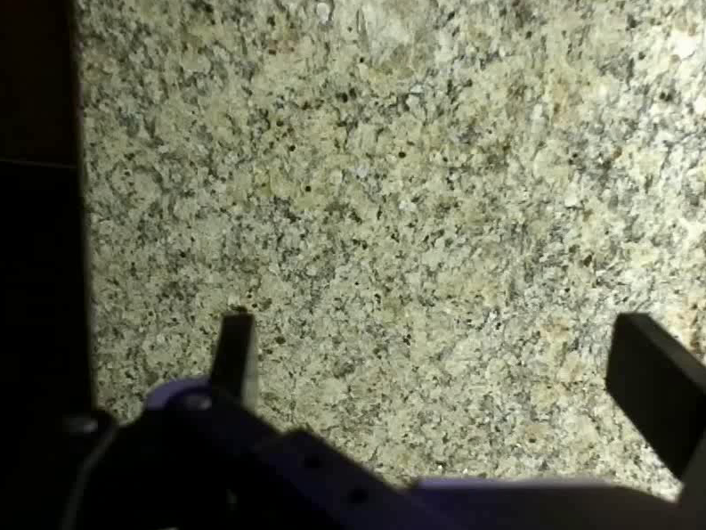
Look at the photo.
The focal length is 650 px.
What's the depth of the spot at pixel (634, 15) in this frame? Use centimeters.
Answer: 45.4 centimetres
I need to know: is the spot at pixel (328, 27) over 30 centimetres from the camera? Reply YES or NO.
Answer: YES
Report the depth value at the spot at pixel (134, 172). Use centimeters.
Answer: 48.9 centimetres
